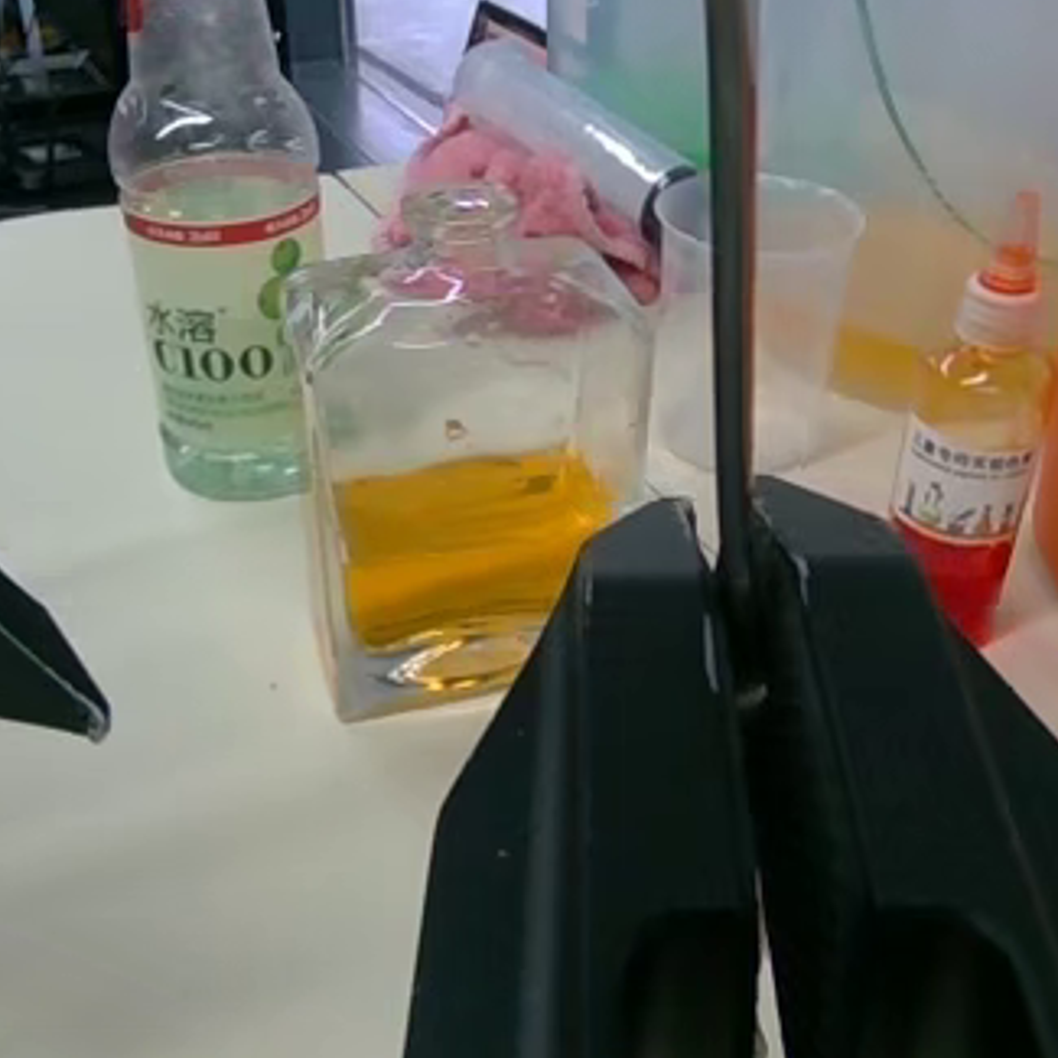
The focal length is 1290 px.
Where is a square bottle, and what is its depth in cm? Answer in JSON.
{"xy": [463, 499], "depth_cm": 34.6}
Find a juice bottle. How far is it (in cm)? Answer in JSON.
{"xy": [222, 284], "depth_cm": 40.6}
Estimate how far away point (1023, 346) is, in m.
0.358
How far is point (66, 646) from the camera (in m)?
0.207
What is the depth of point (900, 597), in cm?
7.5
